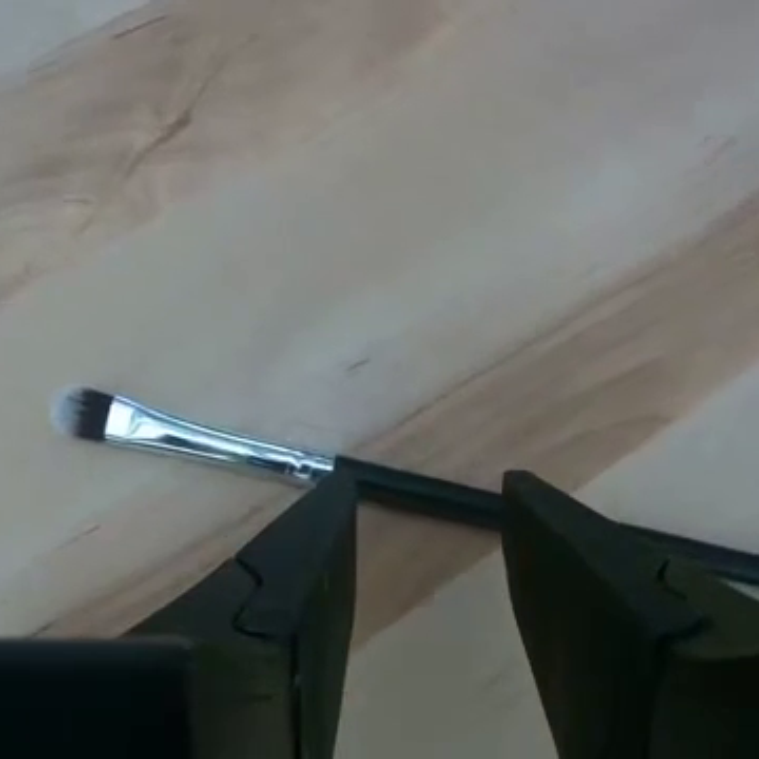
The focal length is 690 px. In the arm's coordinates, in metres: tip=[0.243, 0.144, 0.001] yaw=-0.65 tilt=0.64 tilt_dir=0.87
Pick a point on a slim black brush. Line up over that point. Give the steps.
Slim black brush: pixel (418, 490)
Going straight down, the gripper lands at: (426, 513)
Offset right in the image ≈ -0.002 m
Offset up in the image ≈ 0.005 m
Image right, in the arm's axes = (cos(yaw), sin(yaw)) = (cos(-0.65), sin(-0.65)) = (0.796, -0.605)
Image up, in the arm's axes = (-sin(yaw), cos(yaw)) = (0.605, 0.796)
Move = offset right × image right + offset up × image up = -0.002 × (0.796, -0.605) + 0.005 × (0.605, 0.796) = (0.001, 0.005) m
Target = tip + move = (0.243, 0.144) + (0.001, 0.005) = (0.244, 0.149) m
Length of the move = √(0.001² + 0.005²) = 0.005 m
Already lined up (within 0.02 m)? 0.005 < 0.02, so yes
